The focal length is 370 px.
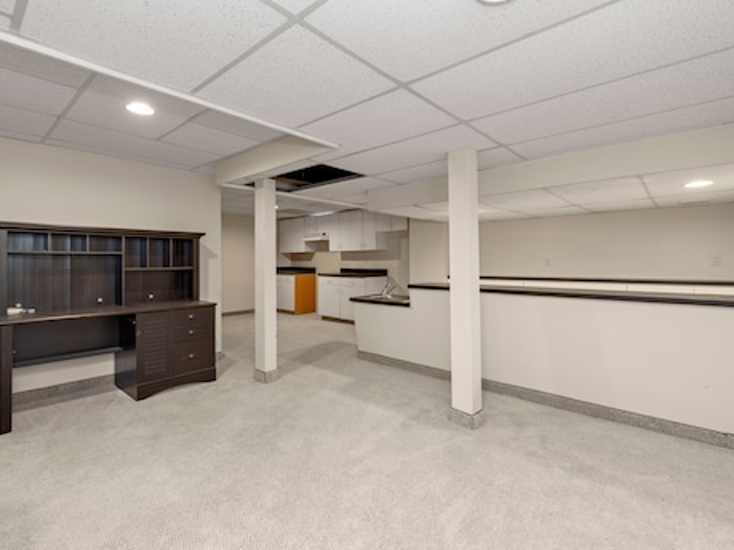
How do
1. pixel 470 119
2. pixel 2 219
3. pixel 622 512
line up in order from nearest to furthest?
1. pixel 622 512
2. pixel 470 119
3. pixel 2 219

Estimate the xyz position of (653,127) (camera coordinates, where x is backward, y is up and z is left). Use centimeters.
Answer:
(-268, 105, -202)

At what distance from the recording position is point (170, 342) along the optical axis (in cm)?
365

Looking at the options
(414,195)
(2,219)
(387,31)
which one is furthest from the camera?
(414,195)

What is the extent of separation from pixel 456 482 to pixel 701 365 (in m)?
2.09

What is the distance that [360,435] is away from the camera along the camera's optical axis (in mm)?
2817

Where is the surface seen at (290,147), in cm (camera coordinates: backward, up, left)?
(-329, 114, 69)

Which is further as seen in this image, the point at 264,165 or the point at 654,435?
the point at 264,165

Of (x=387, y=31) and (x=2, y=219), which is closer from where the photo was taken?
(x=387, y=31)

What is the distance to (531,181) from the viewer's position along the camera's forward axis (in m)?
3.57

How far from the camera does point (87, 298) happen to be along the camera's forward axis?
3666mm

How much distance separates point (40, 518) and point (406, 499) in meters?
1.88

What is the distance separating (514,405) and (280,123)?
3120 mm

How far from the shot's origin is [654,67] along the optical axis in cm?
185

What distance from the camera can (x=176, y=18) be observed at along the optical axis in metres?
1.45

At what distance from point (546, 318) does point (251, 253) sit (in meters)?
6.73

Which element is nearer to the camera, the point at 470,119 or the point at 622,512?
the point at 622,512

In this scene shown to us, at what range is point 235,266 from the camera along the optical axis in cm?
838

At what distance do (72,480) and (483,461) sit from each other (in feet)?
8.34

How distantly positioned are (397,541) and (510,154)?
2991 mm

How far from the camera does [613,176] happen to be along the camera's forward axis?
3153mm

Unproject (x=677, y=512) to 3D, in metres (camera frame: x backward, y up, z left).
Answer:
(-2.00, -1.23, -1.60)

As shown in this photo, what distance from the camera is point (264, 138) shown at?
3.18m
